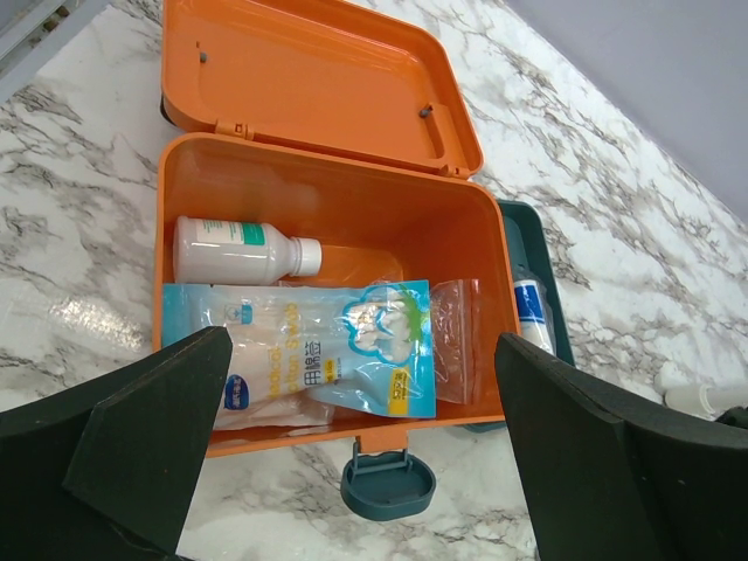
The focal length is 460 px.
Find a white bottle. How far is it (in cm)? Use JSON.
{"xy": [216, 251], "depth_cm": 29.8}
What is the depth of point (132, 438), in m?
0.09
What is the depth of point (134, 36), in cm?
35.9
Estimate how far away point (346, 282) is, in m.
0.39
